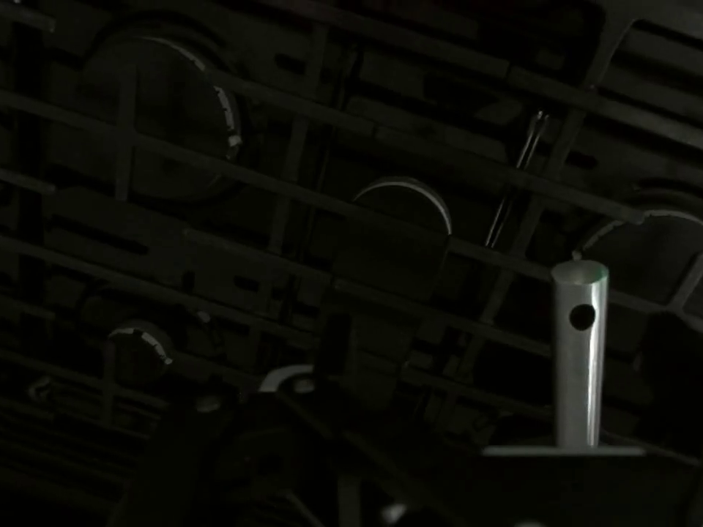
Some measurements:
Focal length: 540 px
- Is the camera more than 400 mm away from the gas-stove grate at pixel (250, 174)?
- no
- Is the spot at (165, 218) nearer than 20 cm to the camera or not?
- no
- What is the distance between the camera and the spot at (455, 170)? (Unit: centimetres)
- around 36.4 cm
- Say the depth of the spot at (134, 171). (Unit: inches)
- around 14.0 in
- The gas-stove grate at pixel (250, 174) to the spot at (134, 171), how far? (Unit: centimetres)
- around 8.0 cm
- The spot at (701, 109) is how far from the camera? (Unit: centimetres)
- around 29.8 cm
